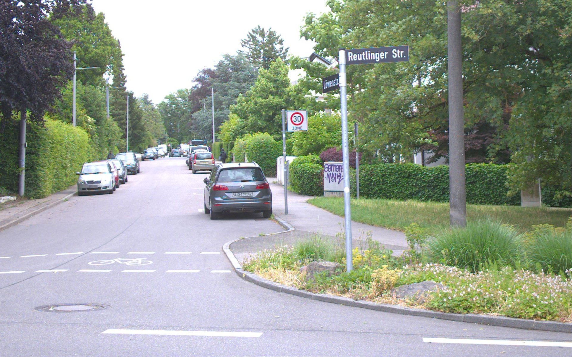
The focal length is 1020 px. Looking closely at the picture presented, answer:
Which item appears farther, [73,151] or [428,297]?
[73,151]

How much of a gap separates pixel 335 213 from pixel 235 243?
8.75 m

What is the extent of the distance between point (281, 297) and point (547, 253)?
379cm

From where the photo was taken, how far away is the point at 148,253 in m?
19.5

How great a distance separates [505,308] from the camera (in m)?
10.7

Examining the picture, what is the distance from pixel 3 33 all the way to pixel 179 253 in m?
20.0

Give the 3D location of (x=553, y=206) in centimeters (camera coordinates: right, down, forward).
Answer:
(881, 101, 3333)

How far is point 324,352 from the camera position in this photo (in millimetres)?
8890

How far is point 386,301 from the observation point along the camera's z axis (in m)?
11.8

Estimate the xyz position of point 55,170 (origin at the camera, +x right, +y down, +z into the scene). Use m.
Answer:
(-10.06, -0.19, 44.96)

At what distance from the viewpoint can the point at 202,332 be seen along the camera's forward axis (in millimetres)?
9978

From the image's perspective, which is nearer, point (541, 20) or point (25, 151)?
point (541, 20)

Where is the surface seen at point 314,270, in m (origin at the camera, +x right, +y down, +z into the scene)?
(0.41, 1.25, 13.46)

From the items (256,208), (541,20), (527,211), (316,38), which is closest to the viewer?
(541,20)

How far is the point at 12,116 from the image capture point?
39776 millimetres

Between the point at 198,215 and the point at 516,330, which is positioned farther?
the point at 198,215

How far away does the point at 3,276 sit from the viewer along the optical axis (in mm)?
16039

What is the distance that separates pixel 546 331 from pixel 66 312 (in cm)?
526

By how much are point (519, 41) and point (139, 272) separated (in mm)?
10863

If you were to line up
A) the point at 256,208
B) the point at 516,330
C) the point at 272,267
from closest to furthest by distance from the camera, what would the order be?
the point at 516,330
the point at 272,267
the point at 256,208

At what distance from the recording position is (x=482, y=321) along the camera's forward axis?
10.5 metres

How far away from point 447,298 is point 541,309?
1114mm

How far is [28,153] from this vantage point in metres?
44.1
